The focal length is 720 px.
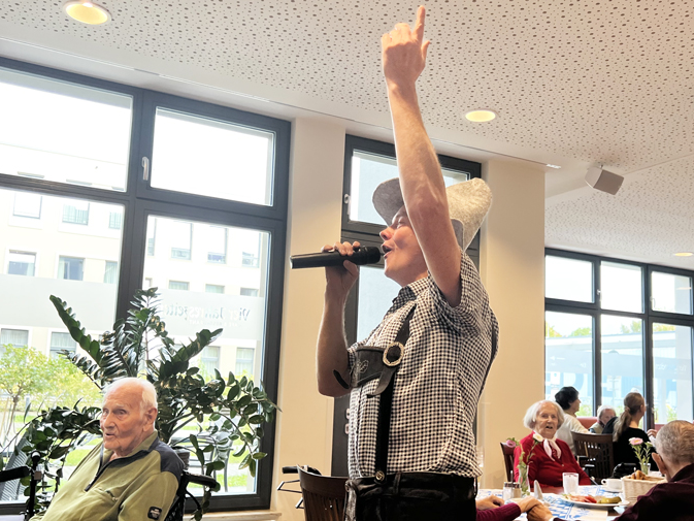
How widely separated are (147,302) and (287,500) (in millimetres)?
1592

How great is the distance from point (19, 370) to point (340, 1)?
2742 mm

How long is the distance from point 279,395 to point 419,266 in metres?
3.50

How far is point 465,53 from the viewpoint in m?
3.72

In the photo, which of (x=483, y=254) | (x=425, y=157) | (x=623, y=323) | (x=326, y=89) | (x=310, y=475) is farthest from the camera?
(x=623, y=323)

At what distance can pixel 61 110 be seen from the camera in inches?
177

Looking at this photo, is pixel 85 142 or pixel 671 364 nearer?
pixel 85 142

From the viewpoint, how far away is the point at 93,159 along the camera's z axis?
4.51 meters

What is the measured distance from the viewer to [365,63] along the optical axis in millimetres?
3945

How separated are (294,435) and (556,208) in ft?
12.6

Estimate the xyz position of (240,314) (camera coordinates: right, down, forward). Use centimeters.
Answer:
(-70, 36, 479)

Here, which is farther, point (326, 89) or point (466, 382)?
point (326, 89)

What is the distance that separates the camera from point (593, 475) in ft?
17.5

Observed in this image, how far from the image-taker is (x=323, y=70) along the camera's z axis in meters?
4.10

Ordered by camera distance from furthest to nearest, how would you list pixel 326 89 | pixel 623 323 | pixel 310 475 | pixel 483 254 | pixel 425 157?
pixel 623 323 → pixel 483 254 → pixel 326 89 → pixel 310 475 → pixel 425 157

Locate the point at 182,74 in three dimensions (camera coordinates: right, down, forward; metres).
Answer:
(-0.98, -1.11, 4.33)

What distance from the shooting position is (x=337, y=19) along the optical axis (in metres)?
3.45

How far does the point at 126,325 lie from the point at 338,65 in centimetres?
185

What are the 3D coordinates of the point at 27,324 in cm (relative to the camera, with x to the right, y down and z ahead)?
(-184, 37, 423)

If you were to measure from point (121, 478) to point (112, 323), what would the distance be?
1.68 metres

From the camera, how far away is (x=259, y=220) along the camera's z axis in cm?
490

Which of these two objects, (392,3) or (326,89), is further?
(326,89)

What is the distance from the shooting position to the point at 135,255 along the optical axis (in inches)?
179
